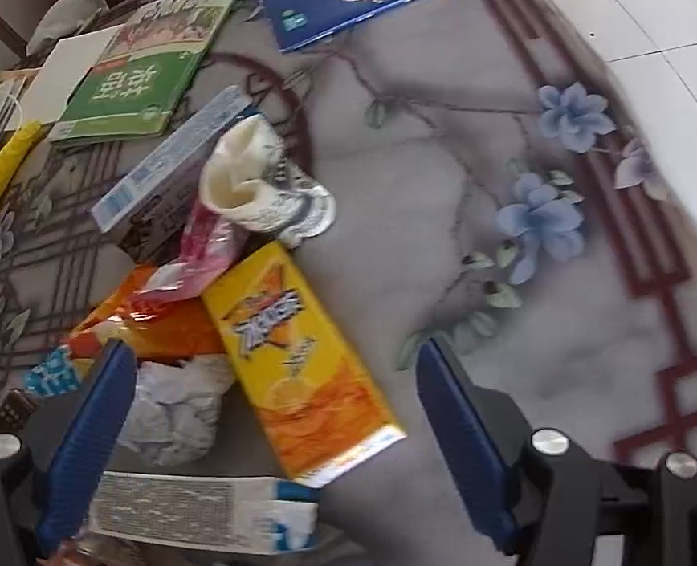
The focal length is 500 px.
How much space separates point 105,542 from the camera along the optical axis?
0.767 feet

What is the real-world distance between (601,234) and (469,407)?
0.223 metres

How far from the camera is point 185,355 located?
0.283 metres

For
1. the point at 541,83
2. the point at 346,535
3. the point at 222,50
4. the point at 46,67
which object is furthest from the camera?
the point at 46,67

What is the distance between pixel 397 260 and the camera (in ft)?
1.004

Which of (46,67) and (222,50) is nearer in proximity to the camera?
(222,50)

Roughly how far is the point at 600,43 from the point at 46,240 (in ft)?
5.099

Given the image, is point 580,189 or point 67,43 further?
point 67,43

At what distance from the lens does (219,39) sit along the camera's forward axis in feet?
1.581

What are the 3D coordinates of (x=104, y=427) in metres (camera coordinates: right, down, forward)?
(-0.051, 0.033, 0.095)

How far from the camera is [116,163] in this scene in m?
0.437

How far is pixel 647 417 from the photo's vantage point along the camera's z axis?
0.219m

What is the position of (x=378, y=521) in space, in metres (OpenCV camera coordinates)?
(0.019, 0.126, 0.240)

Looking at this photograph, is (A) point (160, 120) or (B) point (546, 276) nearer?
(B) point (546, 276)

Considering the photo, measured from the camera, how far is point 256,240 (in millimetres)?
321

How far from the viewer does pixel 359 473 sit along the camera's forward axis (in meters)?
0.255

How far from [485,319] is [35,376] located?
0.874 feet

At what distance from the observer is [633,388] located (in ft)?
0.751

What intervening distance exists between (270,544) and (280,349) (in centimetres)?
10.3

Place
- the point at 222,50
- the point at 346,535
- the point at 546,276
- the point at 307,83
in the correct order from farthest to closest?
1. the point at 222,50
2. the point at 307,83
3. the point at 546,276
4. the point at 346,535

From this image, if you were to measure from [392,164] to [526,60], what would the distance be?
14.4cm

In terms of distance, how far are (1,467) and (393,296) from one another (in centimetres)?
24.7

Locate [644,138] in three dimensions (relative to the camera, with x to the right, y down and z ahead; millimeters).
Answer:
(209, -90, 288)
